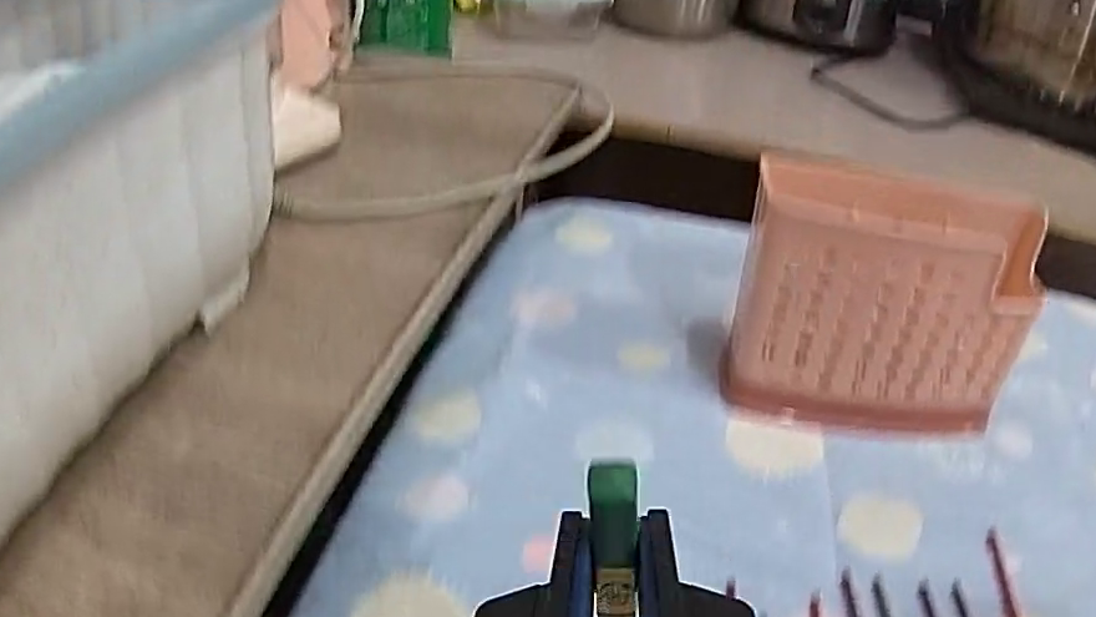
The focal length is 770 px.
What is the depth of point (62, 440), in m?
0.269
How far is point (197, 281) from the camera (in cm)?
34.3
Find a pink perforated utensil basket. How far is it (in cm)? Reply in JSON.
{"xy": [884, 297], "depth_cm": 41.6}
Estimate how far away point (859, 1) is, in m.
0.898
